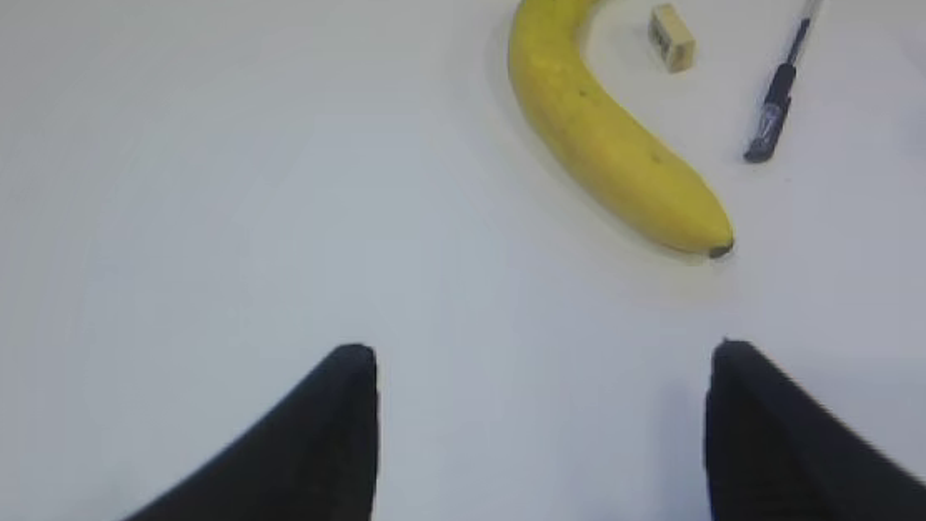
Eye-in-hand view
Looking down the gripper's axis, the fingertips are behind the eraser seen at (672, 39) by 33.9 centimetres.
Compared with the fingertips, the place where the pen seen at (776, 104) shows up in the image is higher.
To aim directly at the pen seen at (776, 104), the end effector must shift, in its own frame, down.
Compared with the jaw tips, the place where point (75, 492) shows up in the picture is lower.
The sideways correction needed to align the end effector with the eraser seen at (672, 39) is 7.3 centimetres right.
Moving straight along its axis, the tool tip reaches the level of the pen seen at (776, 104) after 31.6 centimetres.
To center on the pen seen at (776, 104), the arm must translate right.
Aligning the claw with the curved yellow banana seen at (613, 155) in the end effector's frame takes 3.6 centimetres right and 4.9 centimetres down.
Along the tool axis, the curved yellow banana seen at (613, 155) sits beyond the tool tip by 25.6 centimetres.
